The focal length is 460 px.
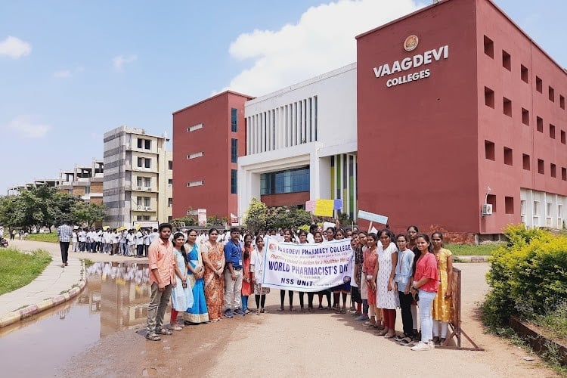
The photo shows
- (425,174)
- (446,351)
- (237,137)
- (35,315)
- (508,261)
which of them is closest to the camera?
(446,351)

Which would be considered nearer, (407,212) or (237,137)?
(407,212)

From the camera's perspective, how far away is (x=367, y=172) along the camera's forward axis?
30312 millimetres

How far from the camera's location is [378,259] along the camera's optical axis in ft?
25.4

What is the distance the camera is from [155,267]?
24.0 feet

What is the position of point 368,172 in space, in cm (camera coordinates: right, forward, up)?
(564, 3025, 108)

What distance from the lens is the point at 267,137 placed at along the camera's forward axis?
140ft

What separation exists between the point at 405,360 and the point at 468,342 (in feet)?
5.30

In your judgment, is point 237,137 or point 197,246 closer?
point 197,246

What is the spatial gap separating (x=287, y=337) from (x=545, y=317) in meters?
3.79

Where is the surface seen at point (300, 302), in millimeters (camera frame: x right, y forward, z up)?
(370, 9930, -2478)

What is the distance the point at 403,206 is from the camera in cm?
2794

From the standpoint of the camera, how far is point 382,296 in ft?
24.4

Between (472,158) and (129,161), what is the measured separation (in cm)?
5148

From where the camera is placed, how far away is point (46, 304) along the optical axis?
995 centimetres

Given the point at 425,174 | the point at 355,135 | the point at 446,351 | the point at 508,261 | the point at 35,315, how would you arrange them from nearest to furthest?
the point at 446,351 → the point at 508,261 → the point at 35,315 → the point at 425,174 → the point at 355,135

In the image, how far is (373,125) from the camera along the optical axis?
30.0m

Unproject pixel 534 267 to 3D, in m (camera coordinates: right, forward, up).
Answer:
(3.91, 7.09, -1.22)

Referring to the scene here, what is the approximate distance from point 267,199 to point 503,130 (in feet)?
73.8

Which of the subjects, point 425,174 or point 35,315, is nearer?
point 35,315

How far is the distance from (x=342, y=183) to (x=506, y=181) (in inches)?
484

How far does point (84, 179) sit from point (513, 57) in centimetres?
7119

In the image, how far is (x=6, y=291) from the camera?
1123cm
